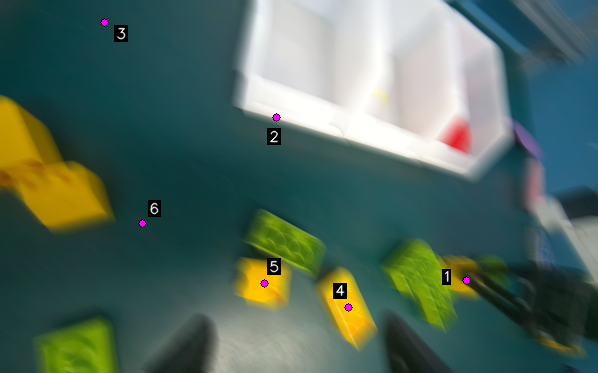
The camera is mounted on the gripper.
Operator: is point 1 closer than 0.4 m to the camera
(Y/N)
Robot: Y
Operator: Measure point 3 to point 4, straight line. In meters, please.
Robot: ~0.335 m
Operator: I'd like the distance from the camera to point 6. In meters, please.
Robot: ~0.172 m
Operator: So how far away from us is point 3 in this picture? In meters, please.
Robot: ~0.180 m
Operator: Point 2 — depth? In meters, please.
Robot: ~0.206 m
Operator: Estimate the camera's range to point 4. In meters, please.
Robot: ~0.223 m
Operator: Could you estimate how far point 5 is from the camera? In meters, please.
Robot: ~0.181 m
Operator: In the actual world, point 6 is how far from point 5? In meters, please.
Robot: ~0.111 m
